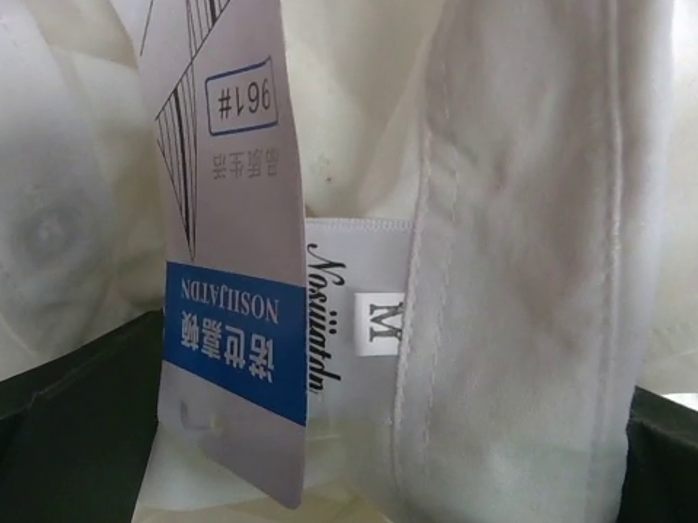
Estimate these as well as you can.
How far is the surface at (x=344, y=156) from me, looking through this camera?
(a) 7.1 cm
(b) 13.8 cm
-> b
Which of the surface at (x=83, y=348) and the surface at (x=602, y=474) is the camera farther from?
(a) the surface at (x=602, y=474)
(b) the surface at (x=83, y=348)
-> b
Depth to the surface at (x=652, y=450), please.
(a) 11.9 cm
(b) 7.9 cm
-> b
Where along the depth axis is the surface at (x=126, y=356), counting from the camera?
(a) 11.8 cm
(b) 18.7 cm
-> a
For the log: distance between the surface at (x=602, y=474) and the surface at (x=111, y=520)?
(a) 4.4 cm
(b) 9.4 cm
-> b
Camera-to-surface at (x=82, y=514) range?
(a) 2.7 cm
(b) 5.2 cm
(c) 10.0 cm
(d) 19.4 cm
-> c
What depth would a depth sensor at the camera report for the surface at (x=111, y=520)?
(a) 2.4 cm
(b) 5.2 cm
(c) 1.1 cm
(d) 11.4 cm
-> d
